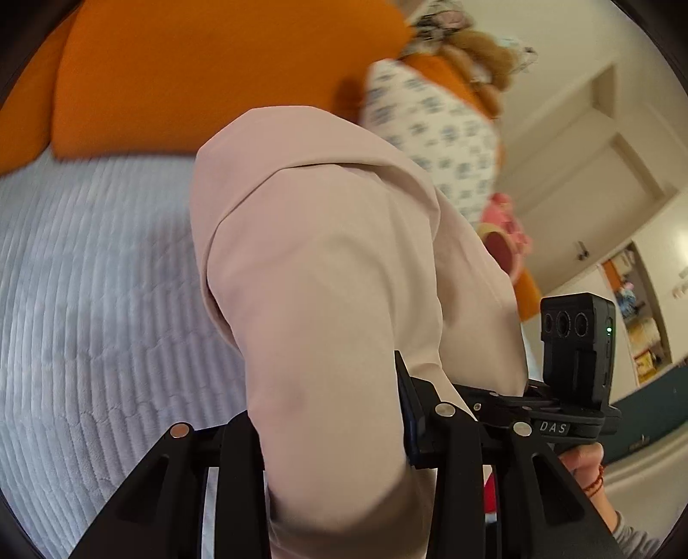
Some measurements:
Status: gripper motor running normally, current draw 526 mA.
Need the closer of the pale pink smooth-fabric garment located at <326, 267> and point <489, 378> to the camera.
The pale pink smooth-fabric garment located at <326, 267>
What's the camera's distance to point <387, 323>? Round it.
10 cm
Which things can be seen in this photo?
The photo shows a pale pink fabric item, black gripper jaws, a black device, part of a hand, orange cushions, a patterned white pillow, plush toys, and a light blue quilted surface.
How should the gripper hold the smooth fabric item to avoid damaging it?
Gently but securely, without pulling sharply.
Could you tell me how far apart point <387, 323> and the pale pink smooth-fabric garment located at <326, 267> really are? Round it.
3 cm
Give me the depth of point <322, 266>. Round it.
9 cm
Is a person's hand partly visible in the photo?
Yes, part of a hand is visible on the right side.
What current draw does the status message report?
526 mA
